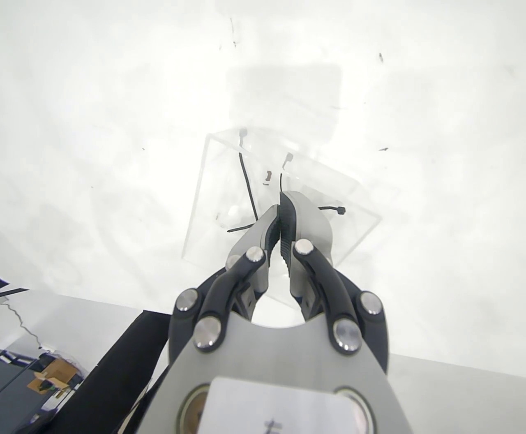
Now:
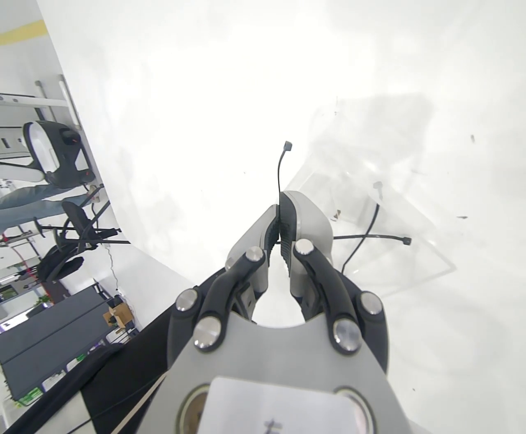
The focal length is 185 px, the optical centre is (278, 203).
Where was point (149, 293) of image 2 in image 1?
[89, 336]
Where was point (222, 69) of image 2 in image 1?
out of view
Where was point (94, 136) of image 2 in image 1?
out of view
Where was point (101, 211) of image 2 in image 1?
out of view
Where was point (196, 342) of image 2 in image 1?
on the gripper
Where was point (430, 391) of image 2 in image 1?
hidden
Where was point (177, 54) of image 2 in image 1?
out of view
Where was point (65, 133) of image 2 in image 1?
out of view
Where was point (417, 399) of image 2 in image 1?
hidden
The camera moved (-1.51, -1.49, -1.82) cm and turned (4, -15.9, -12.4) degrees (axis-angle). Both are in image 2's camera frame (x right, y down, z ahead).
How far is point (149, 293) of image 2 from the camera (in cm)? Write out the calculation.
Same point in image 1: (89, 336)
Lens distortion: small
Corrected for the turn = (89, 336) rotated by (-4, 15.9, 12.4) degrees = (148, 293)
Parallax in x = 148 - 149 = -1 px, too small to triangulate
Depth ≈ 262.9 cm
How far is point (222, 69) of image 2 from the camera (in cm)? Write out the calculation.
Same point in image 1: out of view, so can't triangulate
Depth ≈ 15.9 cm
